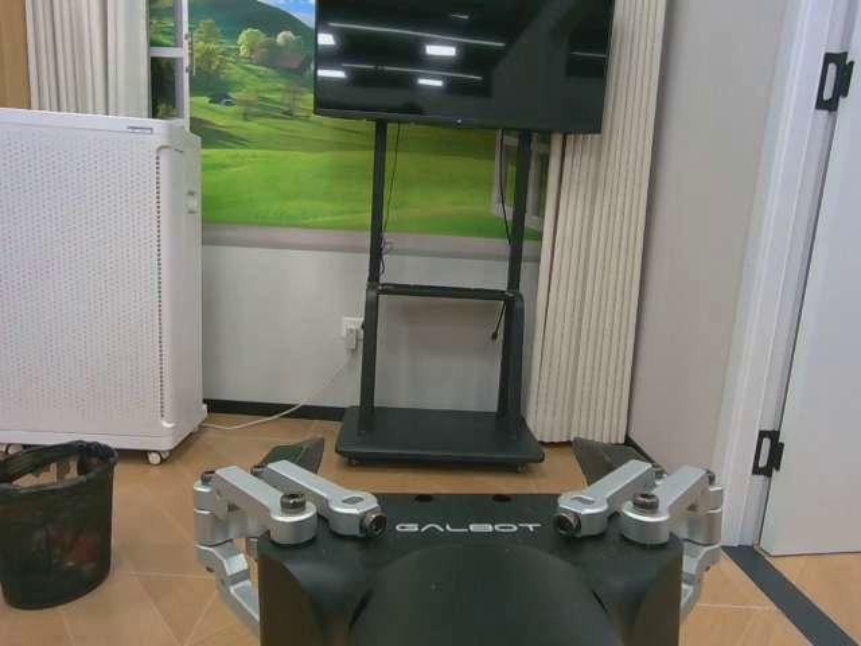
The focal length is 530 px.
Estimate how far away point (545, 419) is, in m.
2.00
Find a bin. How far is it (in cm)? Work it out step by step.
Position in the image: (53, 518)
Endpoints: (58, 444), (58, 604)
Span in the image = 604 − 444 = 160 px
True span ≈ 32.6 cm
Depth = focal length × true span / span in the image = 530 × 32.6 / 160 = 108.0 cm
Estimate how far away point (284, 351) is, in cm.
211.4
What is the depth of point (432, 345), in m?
2.10
